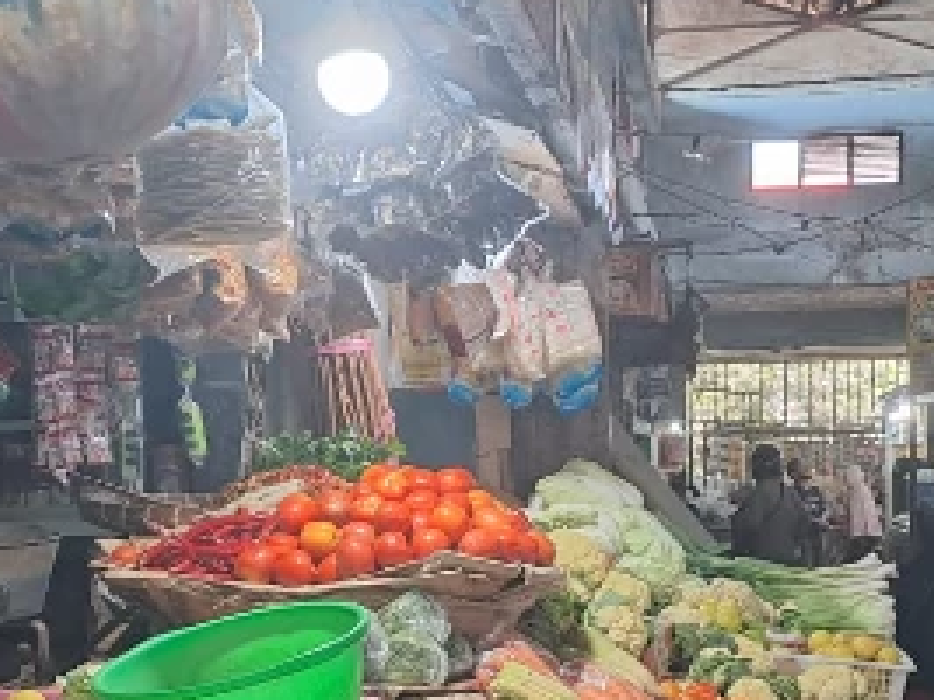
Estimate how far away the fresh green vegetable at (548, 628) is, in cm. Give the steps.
Endpoints: (559, 588), (559, 660)
True span ≈ 26.6 cm
Apparent span = 660 - 588 = 72 px
Focal length ≈ 1560 px
Depth = focal length · true span / apparent span = 1560 · 26.6 / 72 = 576.3 cm
